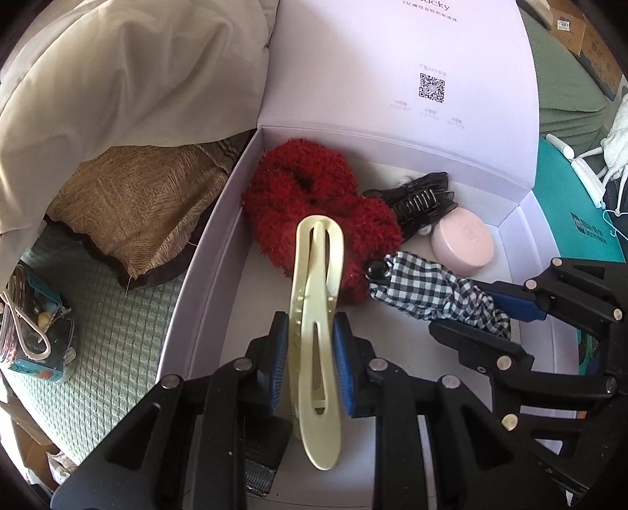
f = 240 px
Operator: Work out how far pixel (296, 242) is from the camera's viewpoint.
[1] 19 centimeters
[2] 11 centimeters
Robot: [2] 11 centimeters
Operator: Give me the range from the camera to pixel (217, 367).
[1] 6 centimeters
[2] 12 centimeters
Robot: [2] 12 centimeters
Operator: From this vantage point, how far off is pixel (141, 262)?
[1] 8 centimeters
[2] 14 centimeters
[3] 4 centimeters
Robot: [2] 14 centimeters
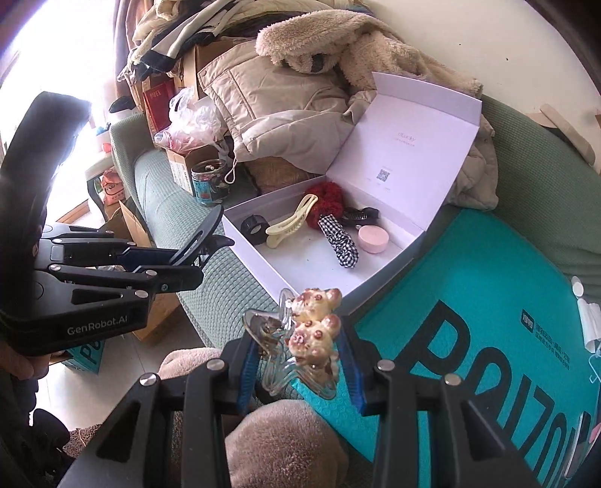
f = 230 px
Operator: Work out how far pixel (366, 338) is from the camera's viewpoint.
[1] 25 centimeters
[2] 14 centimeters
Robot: [1] 25 centimeters
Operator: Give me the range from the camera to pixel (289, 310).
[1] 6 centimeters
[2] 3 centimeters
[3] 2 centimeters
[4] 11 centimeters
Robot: [4] 11 centimeters
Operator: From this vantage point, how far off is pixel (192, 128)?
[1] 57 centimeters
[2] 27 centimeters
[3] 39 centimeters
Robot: [3] 39 centimeters
